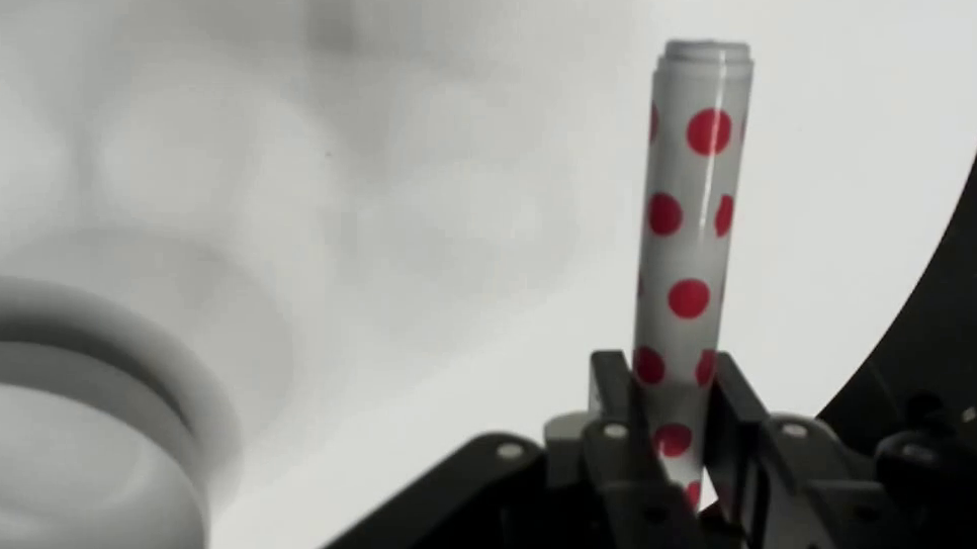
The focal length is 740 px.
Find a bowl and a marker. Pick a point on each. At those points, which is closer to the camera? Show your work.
Bowl: pixel (4, 530), depth ≈ 37.4 cm
Marker: pixel (690, 217), depth ≈ 13.3 cm
Comparison: 13.3 < 37.4
Closer: marker
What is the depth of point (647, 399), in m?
0.148
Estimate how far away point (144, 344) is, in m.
0.352
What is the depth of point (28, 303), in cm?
32.8
